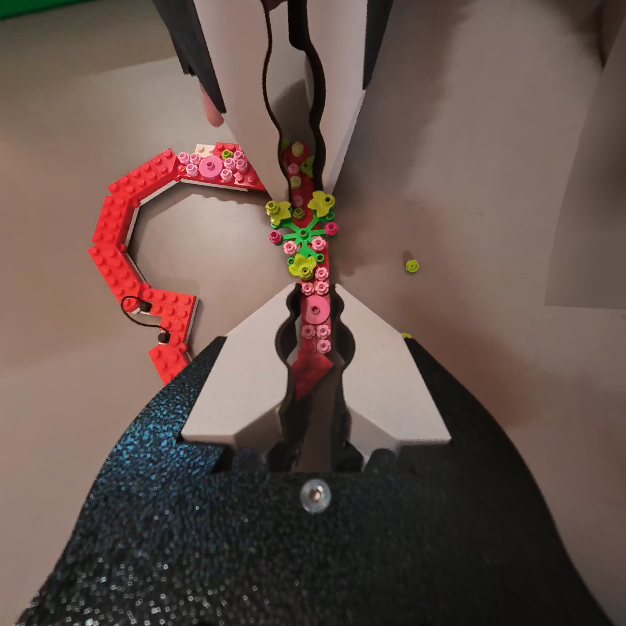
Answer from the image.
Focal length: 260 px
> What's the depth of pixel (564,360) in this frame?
Approximately 15.0 centimeters.
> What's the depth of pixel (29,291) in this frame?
Approximately 17.1 centimeters.
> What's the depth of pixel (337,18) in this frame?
Approximately 10.5 centimeters.
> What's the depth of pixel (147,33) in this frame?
Approximately 21.2 centimeters.
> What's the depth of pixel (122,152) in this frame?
Approximately 19.0 centimeters.
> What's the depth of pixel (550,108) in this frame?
Approximately 18.4 centimeters.
